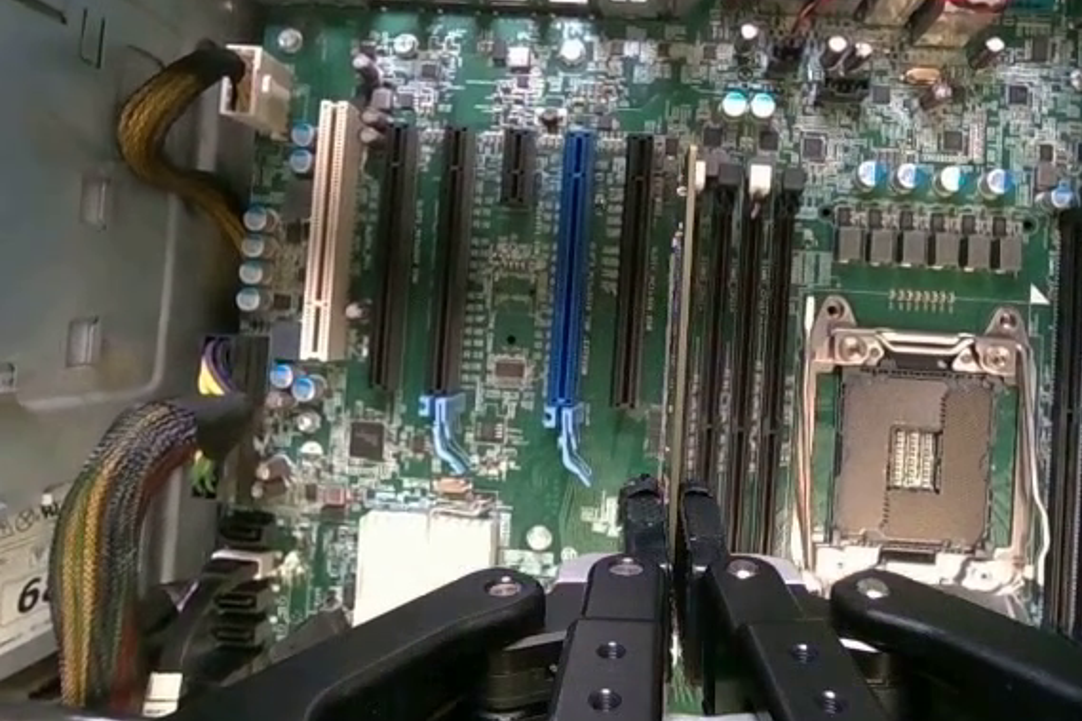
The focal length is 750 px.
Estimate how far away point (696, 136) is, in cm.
25.3
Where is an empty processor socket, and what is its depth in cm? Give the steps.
Pixel: (917, 451)
Edge pixels: (908, 544), (919, 375)
Size in pixels = √((919 − 908)² + (544 − 375)²) = 169 px
True size ≈ 5.5 cm
Depth = focal length × true size / size in pixels = 750 × 5.5 / 169 = 24.4 cm
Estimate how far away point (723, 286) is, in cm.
24.7
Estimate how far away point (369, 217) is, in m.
0.258
